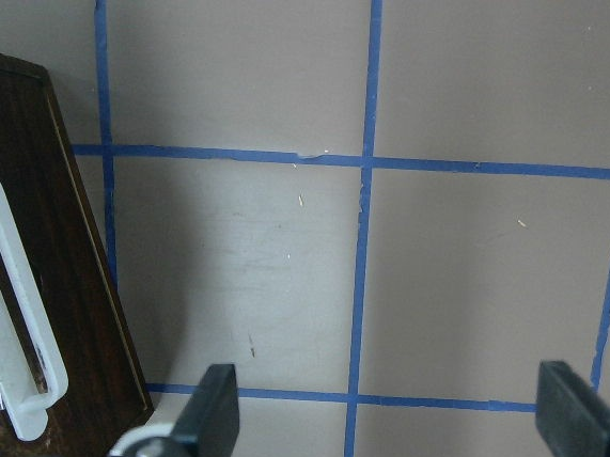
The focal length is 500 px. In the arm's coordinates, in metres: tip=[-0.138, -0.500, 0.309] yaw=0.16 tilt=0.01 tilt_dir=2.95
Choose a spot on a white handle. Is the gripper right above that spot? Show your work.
White handle: pixel (25, 405)
Where the gripper would land: (374, 229)
Error right in the image: about -0.229 m
Error up in the image: about -0.088 m
Image right, in the arm's axes = (cos(yaw), sin(yaw)) = (cos(0.16), sin(0.16)) = (0.987, 0.159)
Image up, in the arm's axes = (-sin(yaw), cos(yaw)) = (-0.159, 0.987)
Move = error right * image right + error up * image up = -0.229 * (0.987, 0.159) + (-0.088) * (-0.159, 0.987) = (-0.212, -0.123) m
Target = tip + move = (-0.138, -0.500) + (-0.212, -0.123) = (-0.350, -0.623) m
Length of the move = sqrt((-0.212)^2 + (-0.123)^2) = 0.245 m
Lined up (within 0.02 m)? 0.245 >= 0.02, so no
